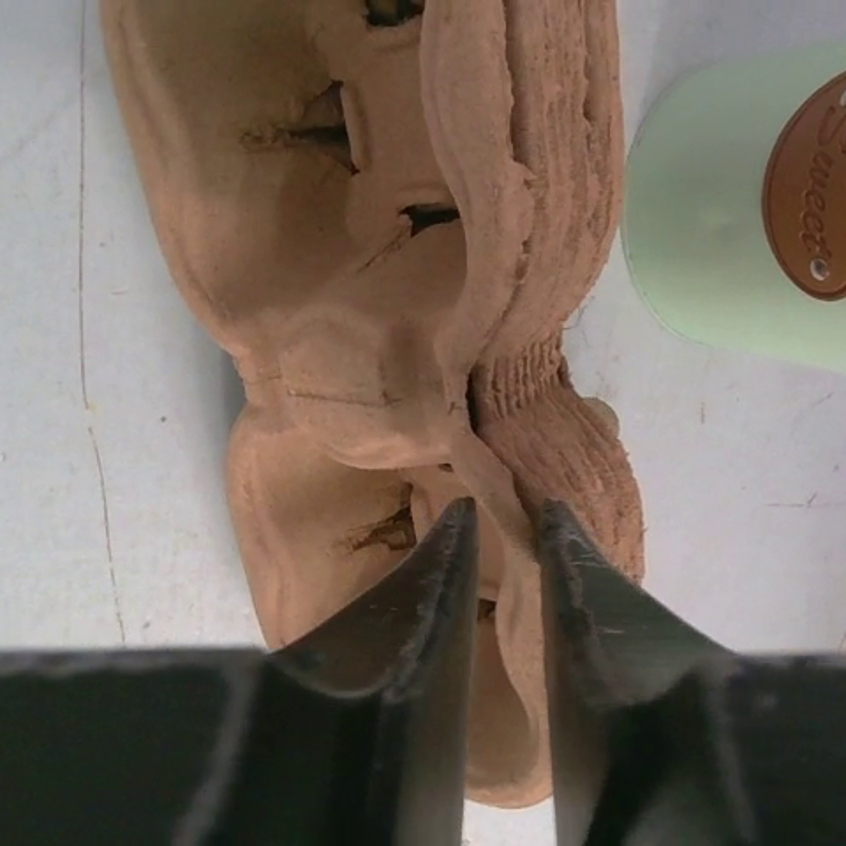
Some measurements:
- Along the direction of approach, how far does the brown pulp cup carrier lie ahead of the tips, in inches? Digits only.
= 2.9
- Say whether the brown pulp cup carrier is left of the gripper. Write 1 for yes and 0 for no.
= 1
